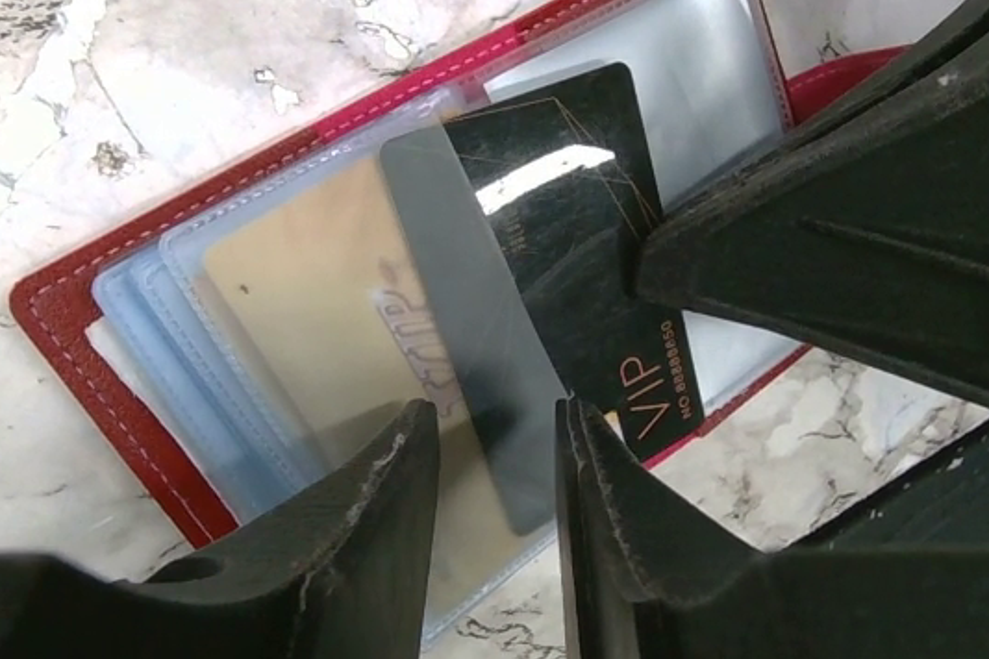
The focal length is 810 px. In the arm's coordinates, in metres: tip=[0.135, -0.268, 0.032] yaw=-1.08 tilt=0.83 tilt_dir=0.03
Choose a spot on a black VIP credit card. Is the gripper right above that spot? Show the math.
Black VIP credit card: at (550, 149)
Going straight down, the gripper lands at: (479, 405)
Error right in the picture: about 0.014 m
Error up in the picture: about 0.050 m
Picture right, in the arm's axes = (cos(yaw), sin(yaw)) = (cos(-1.08), sin(-1.08)) = (0.471, -0.882)
Picture up, in the arm's axes = (-sin(yaw), cos(yaw)) = (0.882, 0.471)
Move = error right * picture right + error up * picture up = 0.014 * (0.471, -0.882) + 0.050 * (0.882, 0.471) = (0.051, 0.011) m
Target = tip + move = (0.135, -0.268) + (0.051, 0.011) = (0.186, -0.257) m
Distance to move = sqrt(0.051^2 + 0.011^2) = 0.052 m
Lined up (within 0.02 m)? 0.052 >= 0.02, so no
